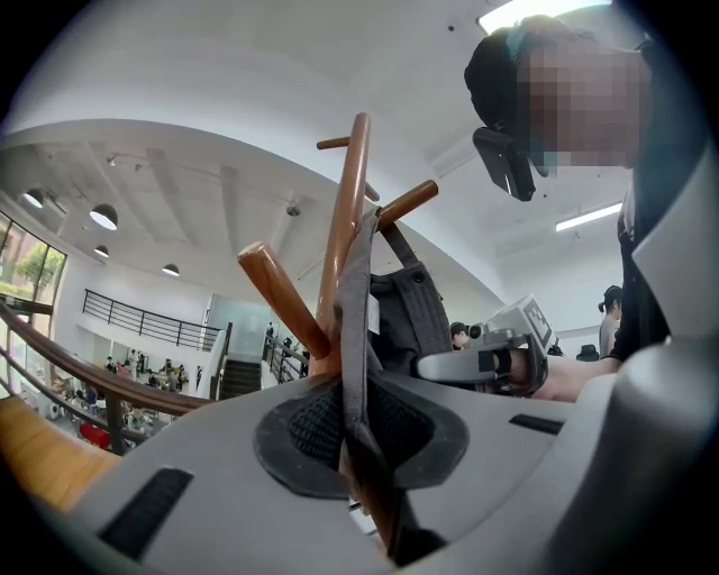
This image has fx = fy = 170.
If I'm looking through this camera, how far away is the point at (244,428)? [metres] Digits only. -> 0.045
